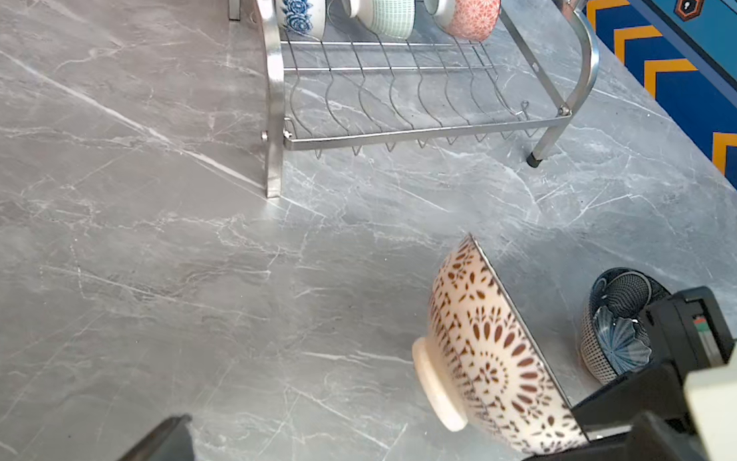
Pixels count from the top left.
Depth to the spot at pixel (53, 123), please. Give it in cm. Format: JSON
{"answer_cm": 38.7}

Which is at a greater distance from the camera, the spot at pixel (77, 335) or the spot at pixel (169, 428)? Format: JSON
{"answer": "spot at pixel (77, 335)"}

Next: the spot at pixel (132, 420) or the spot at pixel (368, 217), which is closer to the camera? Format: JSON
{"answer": "spot at pixel (132, 420)"}

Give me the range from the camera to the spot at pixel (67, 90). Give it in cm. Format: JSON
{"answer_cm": 40.5}

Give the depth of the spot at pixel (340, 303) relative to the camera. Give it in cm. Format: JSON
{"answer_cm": 37.2}

